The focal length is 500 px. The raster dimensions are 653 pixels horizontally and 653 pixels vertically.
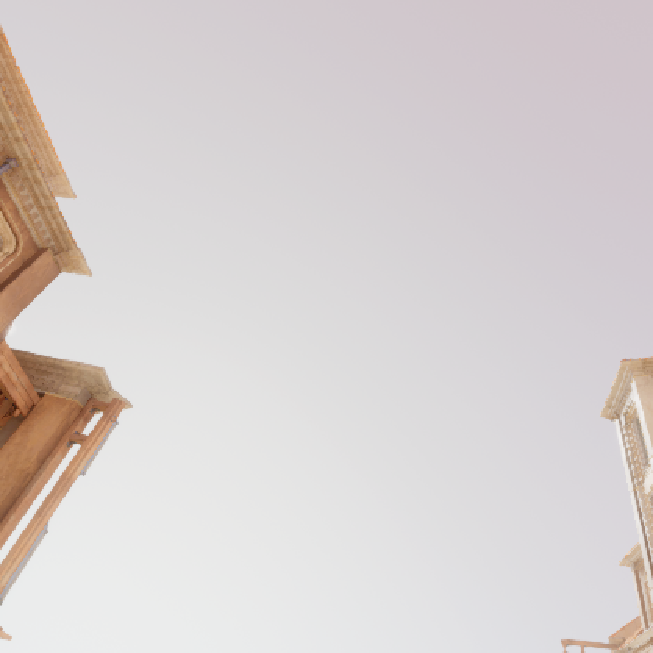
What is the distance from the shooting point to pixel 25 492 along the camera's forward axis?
31.3ft

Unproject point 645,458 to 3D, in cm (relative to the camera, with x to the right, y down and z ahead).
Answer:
(1368, 563, 2036)

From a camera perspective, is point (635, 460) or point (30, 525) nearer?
point (30, 525)

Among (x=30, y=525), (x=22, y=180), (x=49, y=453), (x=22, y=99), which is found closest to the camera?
(x=30, y=525)

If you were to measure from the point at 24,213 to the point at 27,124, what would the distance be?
204 inches

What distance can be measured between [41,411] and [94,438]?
4.41 feet

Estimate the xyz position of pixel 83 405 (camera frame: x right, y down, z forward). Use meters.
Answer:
(-5.12, 1.69, 11.08)

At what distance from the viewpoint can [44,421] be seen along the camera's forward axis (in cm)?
1046

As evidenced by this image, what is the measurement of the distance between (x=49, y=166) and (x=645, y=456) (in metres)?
25.3

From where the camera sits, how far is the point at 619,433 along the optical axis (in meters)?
22.3

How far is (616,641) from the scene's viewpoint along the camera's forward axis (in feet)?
90.1

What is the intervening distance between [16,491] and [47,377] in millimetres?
2504

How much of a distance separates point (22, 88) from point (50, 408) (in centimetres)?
1061

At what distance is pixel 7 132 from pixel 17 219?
2.05 m

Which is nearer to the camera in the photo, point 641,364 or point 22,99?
point 22,99

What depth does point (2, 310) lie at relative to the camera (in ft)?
41.0

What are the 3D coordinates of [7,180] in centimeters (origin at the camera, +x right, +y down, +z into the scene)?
(-745, -344, 1235)

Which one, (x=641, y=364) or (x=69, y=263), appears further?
(x=641, y=364)

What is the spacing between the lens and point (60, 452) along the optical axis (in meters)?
10.2

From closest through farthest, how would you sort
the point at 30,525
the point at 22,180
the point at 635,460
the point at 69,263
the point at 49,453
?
the point at 30,525 < the point at 49,453 < the point at 22,180 < the point at 69,263 < the point at 635,460

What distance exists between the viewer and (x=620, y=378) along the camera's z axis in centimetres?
2182

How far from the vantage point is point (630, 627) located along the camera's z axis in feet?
91.9

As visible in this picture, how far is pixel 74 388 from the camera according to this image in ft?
36.0
